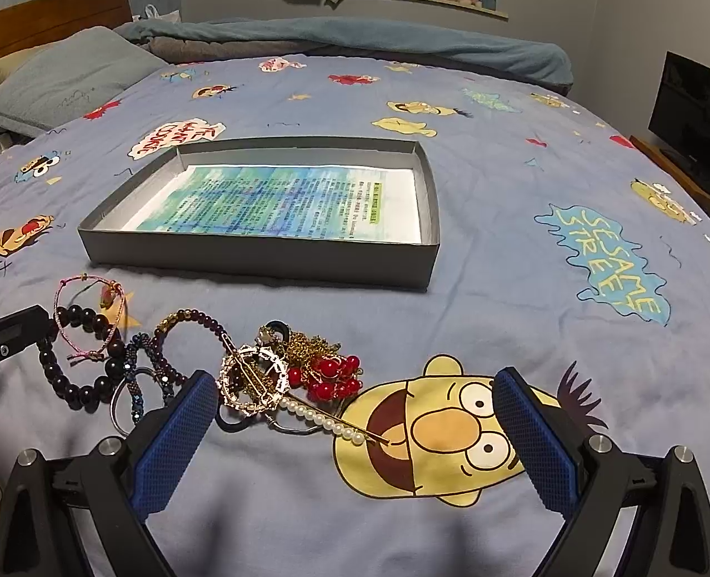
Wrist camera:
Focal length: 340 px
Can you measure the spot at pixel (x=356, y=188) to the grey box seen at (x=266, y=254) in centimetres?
around 14.7 centimeters
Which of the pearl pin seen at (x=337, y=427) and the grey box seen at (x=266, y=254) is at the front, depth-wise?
the pearl pin
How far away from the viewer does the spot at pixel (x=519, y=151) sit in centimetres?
around 43.6 centimeters
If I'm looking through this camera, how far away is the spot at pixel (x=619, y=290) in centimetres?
around 24.1 centimeters
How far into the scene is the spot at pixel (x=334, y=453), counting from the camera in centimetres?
around 15.8 centimeters
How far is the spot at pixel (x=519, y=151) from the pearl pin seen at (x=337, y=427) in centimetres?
around 46.0 centimeters
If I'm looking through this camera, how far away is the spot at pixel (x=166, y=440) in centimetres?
around 7.0 centimeters
